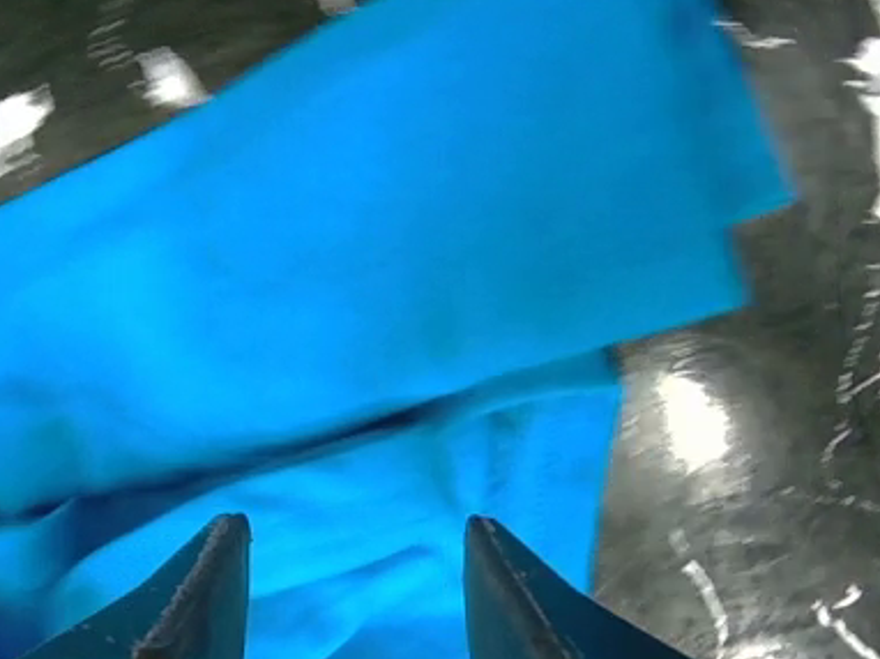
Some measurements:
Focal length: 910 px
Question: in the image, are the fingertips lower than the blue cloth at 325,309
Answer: yes

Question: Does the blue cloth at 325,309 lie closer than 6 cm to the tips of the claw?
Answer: yes

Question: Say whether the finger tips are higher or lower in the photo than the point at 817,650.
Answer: higher

